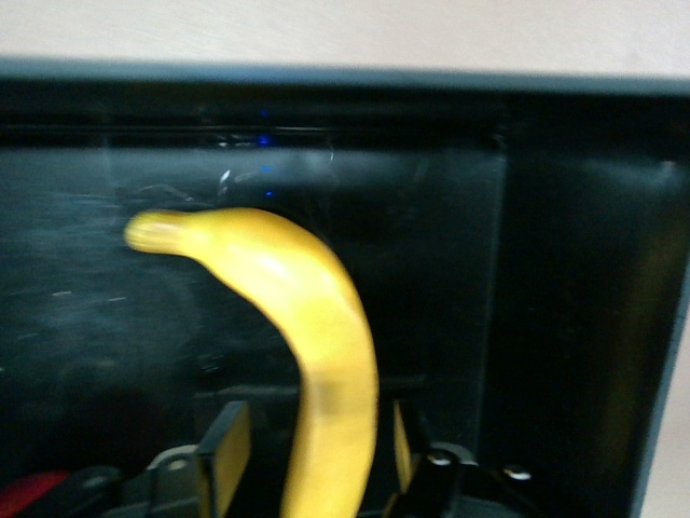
Query: Which way is the curved yellow banana from the gripper, left or right?
Result: left
Query: How much up-down offset separates the curved yellow banana from the TCP's approach line in the tool frame, in meters?
Result: 0.065 up
